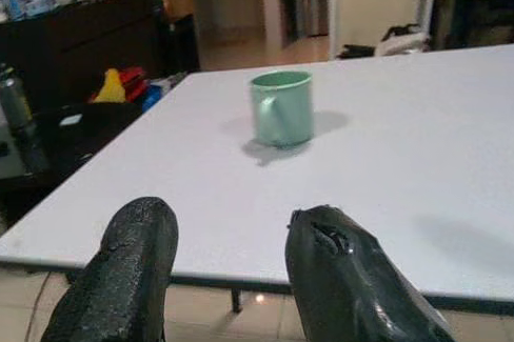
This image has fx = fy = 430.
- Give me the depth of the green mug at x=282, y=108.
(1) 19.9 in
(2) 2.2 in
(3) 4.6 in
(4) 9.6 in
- 1
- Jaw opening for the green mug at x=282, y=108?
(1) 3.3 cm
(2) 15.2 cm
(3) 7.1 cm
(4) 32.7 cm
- 3
